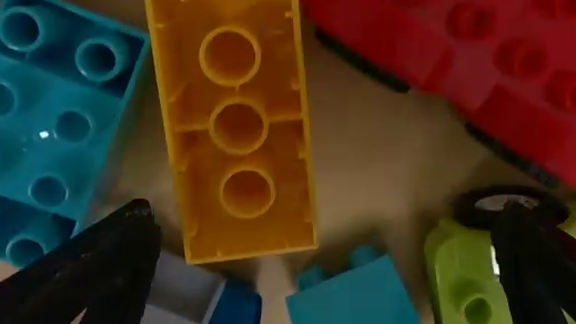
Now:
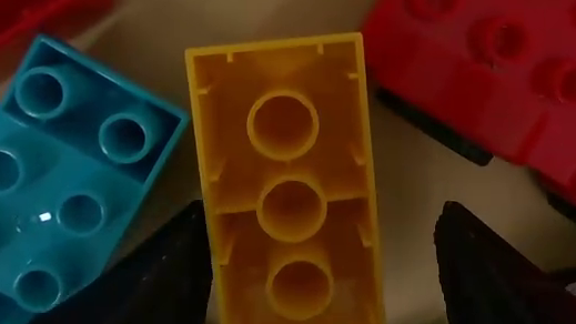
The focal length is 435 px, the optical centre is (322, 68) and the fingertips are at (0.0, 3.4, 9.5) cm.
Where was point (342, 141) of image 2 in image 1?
[282, 72]
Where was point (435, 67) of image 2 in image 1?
[361, 9]
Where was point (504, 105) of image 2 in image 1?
[418, 41]
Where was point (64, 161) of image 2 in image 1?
[50, 86]
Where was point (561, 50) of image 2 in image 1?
out of view
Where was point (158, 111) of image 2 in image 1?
[124, 36]
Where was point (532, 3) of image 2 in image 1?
out of view
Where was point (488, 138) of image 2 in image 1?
[402, 69]
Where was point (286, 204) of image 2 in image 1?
[237, 124]
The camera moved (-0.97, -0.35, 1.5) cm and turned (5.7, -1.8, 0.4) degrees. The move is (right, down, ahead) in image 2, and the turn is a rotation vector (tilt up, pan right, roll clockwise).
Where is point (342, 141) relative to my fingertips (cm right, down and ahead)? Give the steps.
Same point in image 1: (282, 72)
Lens distortion: small
Corrected for the turn = (282, 72) rotated by (-5.7, 1.8, -0.4) degrees = (296, 116)
Shift in x = 296 - 342 = -46 px
Pixels from centre = 296 - 322 = -26 px
Depth = (focal length × move right - pixels from centre × move ahead) / shift = (435 × (-0.97) - (-26) × 1.5) / (-46) = (-421.95 - (-39)) / (-46) = -382.95 / (-46) = 8.3 cm
Right of the camera = (x - centre x) × depth / focal length = (342 - 322) × 8.3 / 435 = 0.4 cm
Down from the camera = (y - centre y) × depth / focal length = (141 - 68) × 8.3 / 435 = 1.4 cm
From the fingertips = (right, down, depth) - fingertips = (0.4, 1.4, 8.3) - (0.0, 3.4, 9.5) = (0.4, -2.0, -1.2) cm
If I closed now, would that point be between the fingertips? no
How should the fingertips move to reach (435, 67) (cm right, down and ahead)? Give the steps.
Same point in image 1: (361, 9)
Lens distortion: small
Corrected for the turn = (361, 9) rotated by (-5.7, 1.8, -0.4) degrees = (374, 52)
Shift in x = 374 - 435 = -61 px
Pixels from centre = 374 - 322 = 52 px
Depth = (focal length × move right - pixels from centre × move ahead) / shift = (435 × (-0.97) - 52 × 1.5) / (-61) = (-421.95 - 78) / (-61) = -499.95 / (-61) = 8.2 cm
Right of the camera = (x - centre x) × depth / focal length = (435 - 322) × 8.2 / 435 = 2.1 cm
Down from the camera = (y - centre y) × depth / focal length = (67 - 68) × 8.2 / 435 = 0.0 cm
From the fingertips = (right, down, depth) - fingertips = (2.1, 0.0, 8.2) - (0.0, 3.4, 9.5) = (2.1, -3.4, -1.3) cm
If I closed now, would that point be between the fingertips? no
